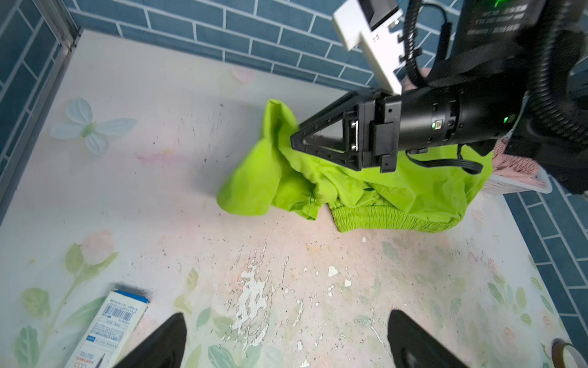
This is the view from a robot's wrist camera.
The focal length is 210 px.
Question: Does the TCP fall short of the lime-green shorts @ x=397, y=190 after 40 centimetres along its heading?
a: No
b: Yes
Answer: a

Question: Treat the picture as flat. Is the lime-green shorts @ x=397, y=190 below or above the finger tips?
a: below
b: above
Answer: b

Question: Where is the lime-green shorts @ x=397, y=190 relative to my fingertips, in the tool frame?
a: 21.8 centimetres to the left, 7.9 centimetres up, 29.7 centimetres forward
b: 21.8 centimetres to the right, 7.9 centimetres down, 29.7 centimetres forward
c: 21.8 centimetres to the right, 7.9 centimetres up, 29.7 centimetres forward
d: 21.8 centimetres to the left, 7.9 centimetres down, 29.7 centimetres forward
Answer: b

